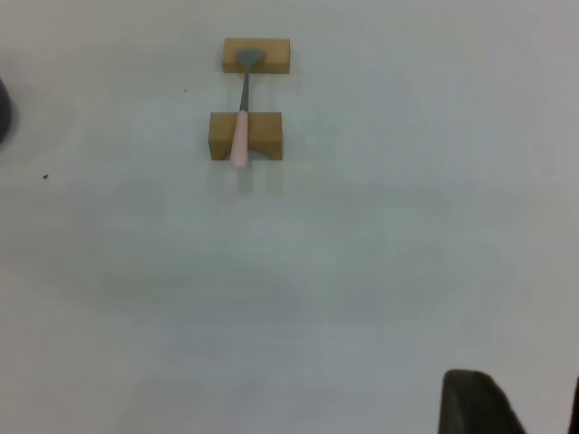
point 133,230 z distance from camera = 533 mm.
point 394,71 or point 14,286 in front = Point 14,286.
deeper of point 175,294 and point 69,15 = Point 69,15.
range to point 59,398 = 462 mm.
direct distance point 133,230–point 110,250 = 24 mm.
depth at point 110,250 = 523 mm.
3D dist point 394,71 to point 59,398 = 399 mm.
